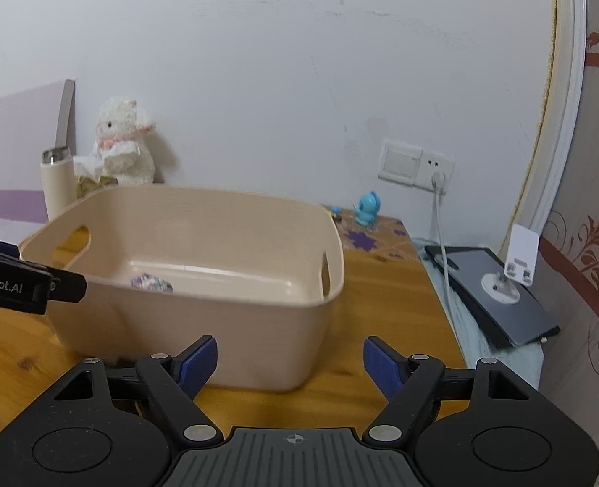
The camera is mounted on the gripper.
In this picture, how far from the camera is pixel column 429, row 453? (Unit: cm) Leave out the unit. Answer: 4.6
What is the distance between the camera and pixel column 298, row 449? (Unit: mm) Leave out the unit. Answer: 50
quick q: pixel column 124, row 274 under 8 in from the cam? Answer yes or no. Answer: No.
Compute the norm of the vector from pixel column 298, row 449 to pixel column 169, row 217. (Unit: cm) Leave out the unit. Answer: 36.8
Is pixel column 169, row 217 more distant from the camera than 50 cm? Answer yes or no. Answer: No.
